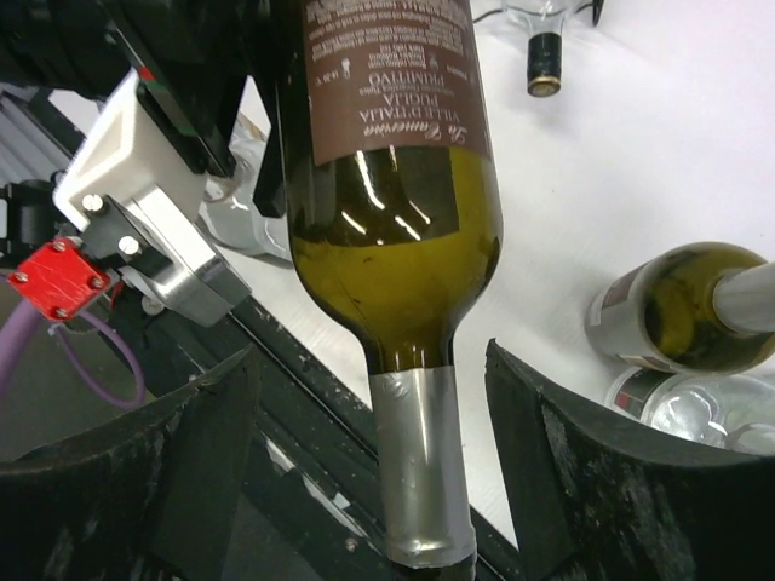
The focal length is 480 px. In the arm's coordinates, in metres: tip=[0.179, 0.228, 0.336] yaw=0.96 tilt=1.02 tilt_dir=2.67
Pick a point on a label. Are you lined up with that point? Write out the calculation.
Label: at (391, 63)
Going straight down, the gripper lands at: (371, 355)
Offset right in the image ≈ 0.013 m
Offset up in the image ≈ 0.083 m
Image right, in the arm's axes = (cos(yaw), sin(yaw)) = (cos(0.96), sin(0.96)) = (0.574, 0.819)
Image up, in the arm's axes = (-sin(yaw), cos(yaw)) = (-0.819, 0.574)
Move = offset right × image right + offset up × image up = 0.013 × (0.574, 0.819) + 0.083 × (-0.819, 0.574) = (-0.061, 0.058) m
Goal = tip + move = (0.179, 0.228) + (-0.061, 0.058) = (0.118, 0.286) m
Length of the move = √((-0.061)² + 0.058²) = 0.084 m
Lined up (within 0.02 m)? 0.084 ≥ 0.02, so no
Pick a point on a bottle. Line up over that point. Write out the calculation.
Bottle: at (396, 226)
Going straight down, the gripper lands at: (371, 355)
Offset right in the image ≈ 0.012 m
Offset up in the image ≈ 0.035 m
Image right, in the arm's axes = (cos(yaw), sin(yaw)) = (cos(0.96), sin(0.96)) = (0.574, 0.819)
Image up, in the arm's axes = (-sin(yaw), cos(yaw)) = (-0.819, 0.574)
Move = offset right × image right + offset up × image up = 0.012 × (0.574, 0.819) + 0.035 × (-0.819, 0.574) = (-0.022, 0.030) m
Goal = tip + move = (0.179, 0.228) + (-0.022, 0.030) = (0.157, 0.258) m
Length of the move = √((-0.022)² + 0.030²) = 0.037 m
Lined up before moving (within 0.02 m)? 0.037 ≥ 0.02, so no
